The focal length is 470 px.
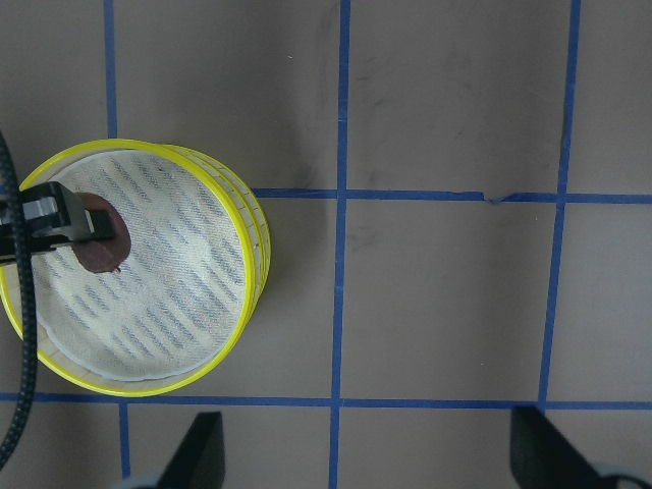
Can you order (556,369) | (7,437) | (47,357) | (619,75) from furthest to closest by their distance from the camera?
(556,369)
(619,75)
(47,357)
(7,437)

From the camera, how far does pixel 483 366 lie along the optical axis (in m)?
0.534

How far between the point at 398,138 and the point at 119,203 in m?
0.282

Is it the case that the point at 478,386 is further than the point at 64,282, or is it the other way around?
the point at 478,386

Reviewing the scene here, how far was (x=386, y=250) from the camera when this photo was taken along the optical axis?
20.30 inches

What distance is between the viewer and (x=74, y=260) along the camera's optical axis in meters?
0.436

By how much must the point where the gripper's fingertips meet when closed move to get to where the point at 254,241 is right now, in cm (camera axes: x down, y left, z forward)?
(-6.0, 7.8, 26.1)

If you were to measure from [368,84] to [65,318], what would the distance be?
0.373m

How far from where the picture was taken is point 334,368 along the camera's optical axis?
535mm

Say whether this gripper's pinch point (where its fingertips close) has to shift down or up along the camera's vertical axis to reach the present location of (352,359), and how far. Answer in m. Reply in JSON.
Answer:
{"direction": "down", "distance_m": 0.071}

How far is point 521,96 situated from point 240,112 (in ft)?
0.958

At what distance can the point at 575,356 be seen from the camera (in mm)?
532

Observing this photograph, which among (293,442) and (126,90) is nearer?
(126,90)

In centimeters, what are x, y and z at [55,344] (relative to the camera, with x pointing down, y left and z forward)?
(9.2, 24.9, 43.1)

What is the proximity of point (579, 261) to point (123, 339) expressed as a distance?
476mm

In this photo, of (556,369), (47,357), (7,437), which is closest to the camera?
(7,437)

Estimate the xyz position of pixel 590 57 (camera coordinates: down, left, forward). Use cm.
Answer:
(-19.3, -27.0, 48.6)

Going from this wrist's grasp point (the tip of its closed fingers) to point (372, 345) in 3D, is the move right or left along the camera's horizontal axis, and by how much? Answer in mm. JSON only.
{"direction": "right", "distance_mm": 38}

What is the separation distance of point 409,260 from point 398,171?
0.097 meters

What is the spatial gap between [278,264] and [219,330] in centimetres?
11.0

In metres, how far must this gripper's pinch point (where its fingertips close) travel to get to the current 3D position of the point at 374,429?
0.418

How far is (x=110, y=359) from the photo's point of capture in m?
0.442

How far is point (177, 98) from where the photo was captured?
1.619 feet

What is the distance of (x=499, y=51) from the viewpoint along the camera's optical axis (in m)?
0.486

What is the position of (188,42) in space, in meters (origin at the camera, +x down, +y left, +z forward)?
(-0.208, 0.143, 0.485)

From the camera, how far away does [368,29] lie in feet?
1.584

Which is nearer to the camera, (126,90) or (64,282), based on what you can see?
(64,282)
